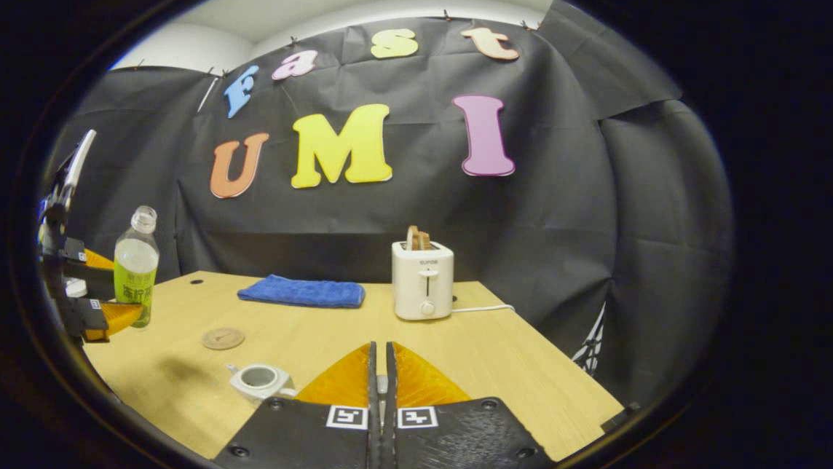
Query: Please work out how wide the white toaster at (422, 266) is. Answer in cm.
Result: 12.5 cm
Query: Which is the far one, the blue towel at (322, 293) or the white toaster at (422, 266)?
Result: the blue towel
